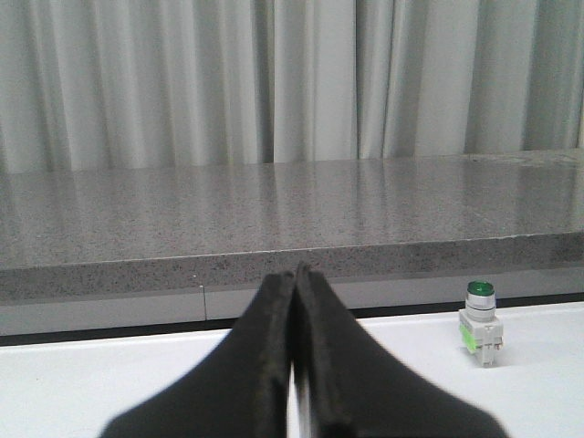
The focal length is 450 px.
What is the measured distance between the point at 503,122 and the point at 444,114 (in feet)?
0.546

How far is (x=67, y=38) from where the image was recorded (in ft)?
3.310

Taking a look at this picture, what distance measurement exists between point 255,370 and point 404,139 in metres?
1.152

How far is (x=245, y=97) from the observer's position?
1075 mm

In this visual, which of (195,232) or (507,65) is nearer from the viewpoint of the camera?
(195,232)

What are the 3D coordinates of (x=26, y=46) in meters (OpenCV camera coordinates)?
(-0.598, -0.344, 1.019)

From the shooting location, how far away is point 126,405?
40.8cm

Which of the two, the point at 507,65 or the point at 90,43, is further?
the point at 507,65

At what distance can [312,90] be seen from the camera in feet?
3.550

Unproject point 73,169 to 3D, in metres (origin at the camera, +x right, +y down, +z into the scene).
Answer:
(-0.517, -0.074, 1.069)

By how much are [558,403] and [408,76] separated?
0.876 metres

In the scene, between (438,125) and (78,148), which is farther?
(438,125)

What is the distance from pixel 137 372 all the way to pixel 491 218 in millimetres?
472

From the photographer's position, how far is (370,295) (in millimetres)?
546

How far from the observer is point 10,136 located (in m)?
1.031

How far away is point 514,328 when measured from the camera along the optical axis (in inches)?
20.27

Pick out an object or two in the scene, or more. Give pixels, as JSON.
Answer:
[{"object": "grey counter", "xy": [273, 211]}]

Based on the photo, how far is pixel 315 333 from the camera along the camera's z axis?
0.082 metres
